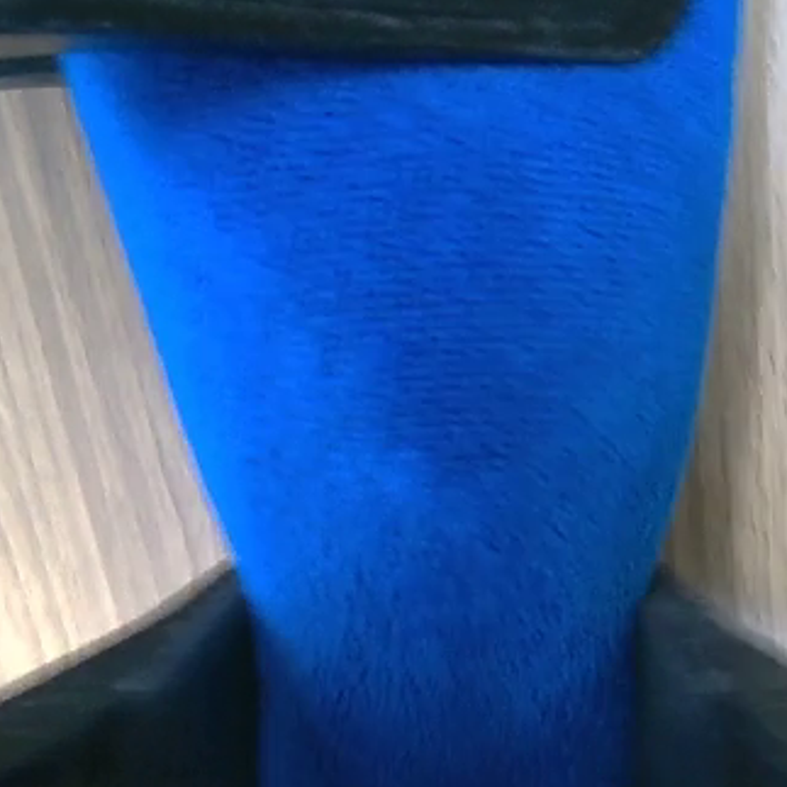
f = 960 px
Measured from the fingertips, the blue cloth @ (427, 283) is 0.061 meters away.
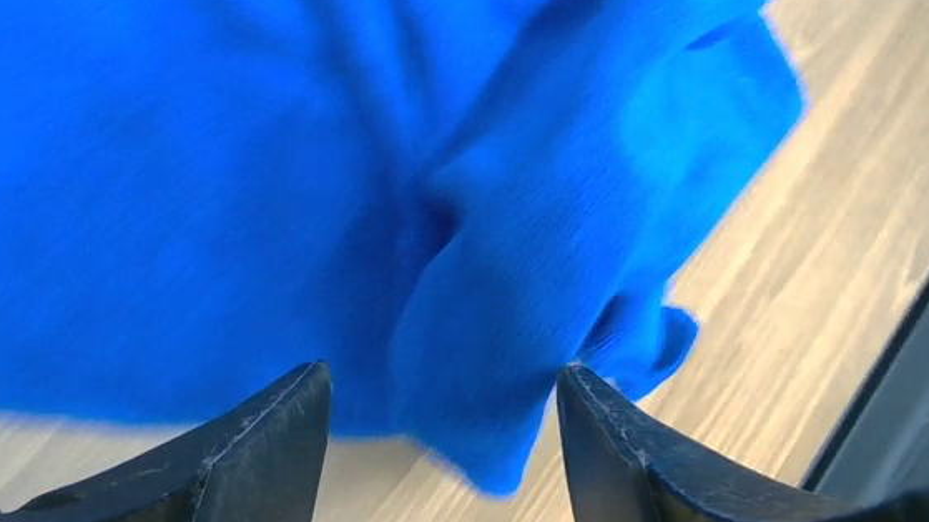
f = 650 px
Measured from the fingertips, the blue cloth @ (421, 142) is 0.076 meters away.
